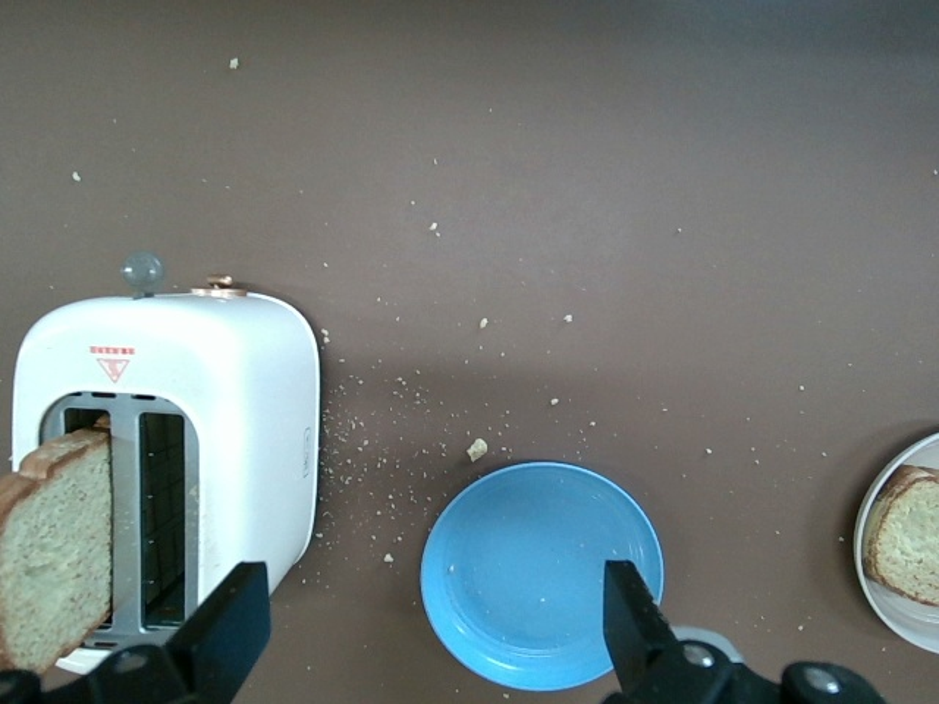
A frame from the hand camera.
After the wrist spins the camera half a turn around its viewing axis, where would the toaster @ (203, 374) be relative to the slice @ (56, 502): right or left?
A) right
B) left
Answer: B
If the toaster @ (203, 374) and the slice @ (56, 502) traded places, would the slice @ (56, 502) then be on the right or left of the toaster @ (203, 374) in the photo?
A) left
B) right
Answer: B
